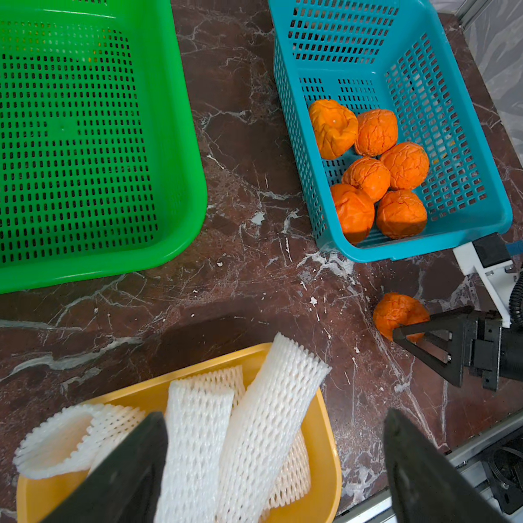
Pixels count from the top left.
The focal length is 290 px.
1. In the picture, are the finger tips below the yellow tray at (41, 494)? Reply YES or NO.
NO
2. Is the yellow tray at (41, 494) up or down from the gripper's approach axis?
down
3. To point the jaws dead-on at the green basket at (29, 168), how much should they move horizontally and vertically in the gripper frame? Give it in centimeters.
left by 26.1 cm / up by 2.9 cm
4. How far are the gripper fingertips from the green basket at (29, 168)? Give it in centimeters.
36.9 cm
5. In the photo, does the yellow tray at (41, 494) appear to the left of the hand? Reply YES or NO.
YES
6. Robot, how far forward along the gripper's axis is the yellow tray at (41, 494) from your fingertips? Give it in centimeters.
6.0 cm
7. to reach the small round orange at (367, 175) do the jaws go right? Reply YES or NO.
YES
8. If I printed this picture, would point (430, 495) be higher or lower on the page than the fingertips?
lower
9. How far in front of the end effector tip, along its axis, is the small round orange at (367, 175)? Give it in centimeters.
32.2 cm
